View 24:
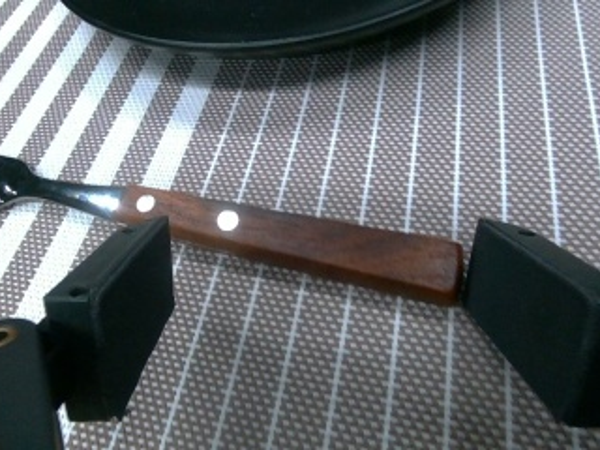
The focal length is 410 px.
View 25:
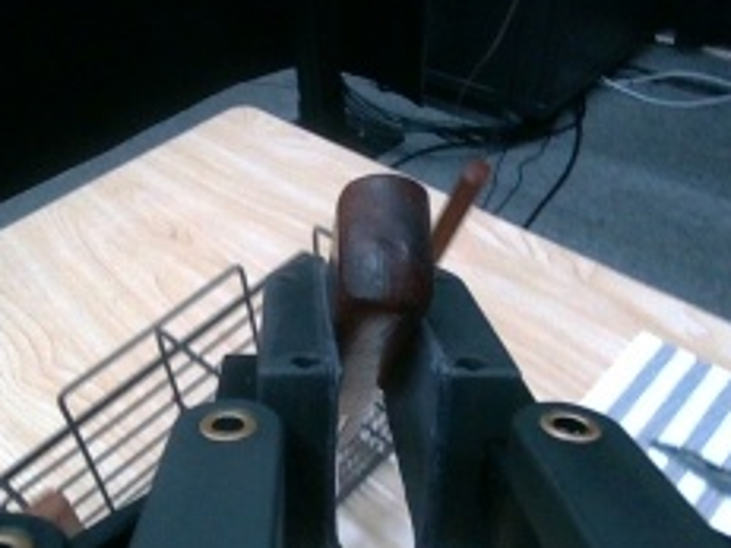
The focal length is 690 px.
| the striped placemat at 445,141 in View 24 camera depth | 12.8 cm. |
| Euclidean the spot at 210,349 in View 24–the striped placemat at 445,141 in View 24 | 9.3 cm. |
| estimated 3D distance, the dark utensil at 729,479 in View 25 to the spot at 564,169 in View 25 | 139.6 cm. |
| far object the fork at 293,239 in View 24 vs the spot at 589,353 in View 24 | The fork at 293,239 in View 24. |
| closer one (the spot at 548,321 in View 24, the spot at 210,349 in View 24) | The spot at 548,321 in View 24. |
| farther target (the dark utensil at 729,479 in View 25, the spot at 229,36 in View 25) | The spot at 229,36 in View 25. |
